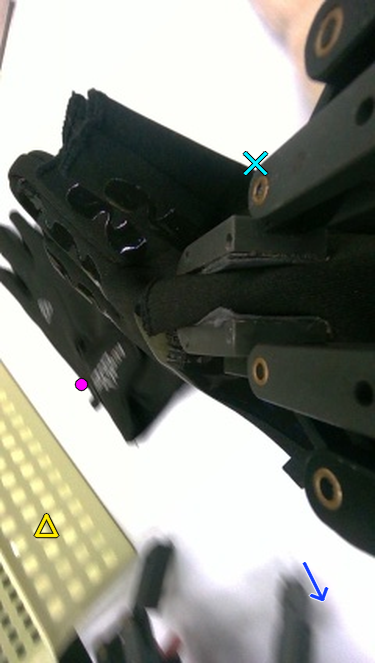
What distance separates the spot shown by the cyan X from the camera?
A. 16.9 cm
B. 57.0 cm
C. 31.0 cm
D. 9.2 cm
A
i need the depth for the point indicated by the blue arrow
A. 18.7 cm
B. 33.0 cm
A
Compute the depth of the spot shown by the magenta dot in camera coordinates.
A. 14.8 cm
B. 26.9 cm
B
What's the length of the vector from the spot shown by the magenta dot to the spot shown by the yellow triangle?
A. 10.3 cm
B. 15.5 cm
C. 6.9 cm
A
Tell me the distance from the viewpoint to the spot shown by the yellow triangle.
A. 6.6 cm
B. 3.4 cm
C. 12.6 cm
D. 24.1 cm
D
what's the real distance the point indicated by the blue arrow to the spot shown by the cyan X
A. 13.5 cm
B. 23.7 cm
B
